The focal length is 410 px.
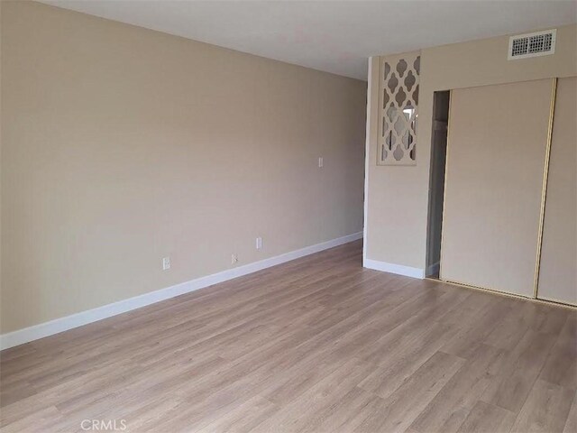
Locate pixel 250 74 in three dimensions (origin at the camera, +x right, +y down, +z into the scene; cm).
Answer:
(-42, -157, 451)

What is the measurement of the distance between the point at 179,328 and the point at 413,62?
3574 millimetres

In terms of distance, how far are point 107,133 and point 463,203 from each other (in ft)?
11.3

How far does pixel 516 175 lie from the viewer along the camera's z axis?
3.88 meters

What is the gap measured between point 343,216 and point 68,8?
14.1 feet

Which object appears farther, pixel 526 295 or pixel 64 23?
pixel 526 295

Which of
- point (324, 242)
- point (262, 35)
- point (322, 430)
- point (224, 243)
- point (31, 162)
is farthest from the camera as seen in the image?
point (324, 242)

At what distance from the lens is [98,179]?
3.33 metres

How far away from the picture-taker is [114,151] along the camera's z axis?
3.42 meters

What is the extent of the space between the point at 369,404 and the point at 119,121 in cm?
287

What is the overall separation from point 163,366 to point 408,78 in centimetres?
385

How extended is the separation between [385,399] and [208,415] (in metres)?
1.00

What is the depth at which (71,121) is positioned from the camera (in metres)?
3.13

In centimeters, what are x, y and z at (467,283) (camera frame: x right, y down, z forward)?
(188, 71, 430)

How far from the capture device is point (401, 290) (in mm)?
4211

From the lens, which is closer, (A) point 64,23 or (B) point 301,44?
(A) point 64,23

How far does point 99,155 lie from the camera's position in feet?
10.9

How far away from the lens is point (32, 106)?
9.56ft

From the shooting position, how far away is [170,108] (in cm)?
378

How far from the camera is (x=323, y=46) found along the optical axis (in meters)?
4.14

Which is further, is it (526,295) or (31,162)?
(526,295)

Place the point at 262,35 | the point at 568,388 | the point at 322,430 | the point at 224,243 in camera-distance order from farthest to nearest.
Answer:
1. the point at 224,243
2. the point at 262,35
3. the point at 568,388
4. the point at 322,430

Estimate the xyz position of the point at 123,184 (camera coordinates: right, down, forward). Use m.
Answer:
(-1.41, -0.27, 3.50)
